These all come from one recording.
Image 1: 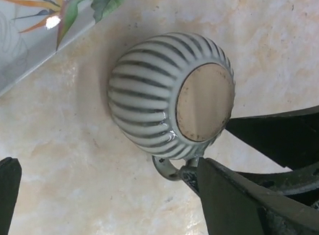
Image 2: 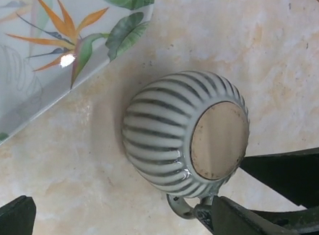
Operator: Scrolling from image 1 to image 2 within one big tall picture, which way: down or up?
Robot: Up
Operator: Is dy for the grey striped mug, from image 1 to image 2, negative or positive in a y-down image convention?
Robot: Positive
